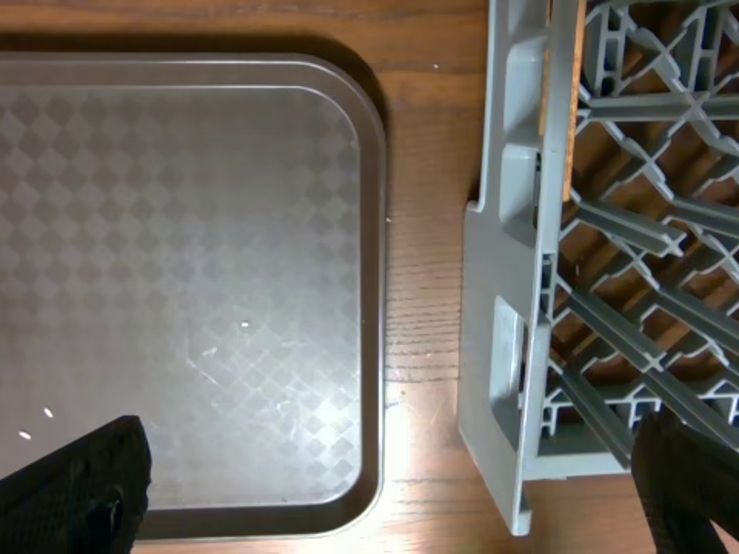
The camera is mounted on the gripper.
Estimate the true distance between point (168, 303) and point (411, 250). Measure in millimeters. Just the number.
148
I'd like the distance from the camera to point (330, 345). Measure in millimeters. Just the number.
311
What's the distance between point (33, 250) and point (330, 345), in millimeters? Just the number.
178
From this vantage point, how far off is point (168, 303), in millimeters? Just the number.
298
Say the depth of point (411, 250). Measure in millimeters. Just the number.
296
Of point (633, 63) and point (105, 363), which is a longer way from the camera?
point (105, 363)
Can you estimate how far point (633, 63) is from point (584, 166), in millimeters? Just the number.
56
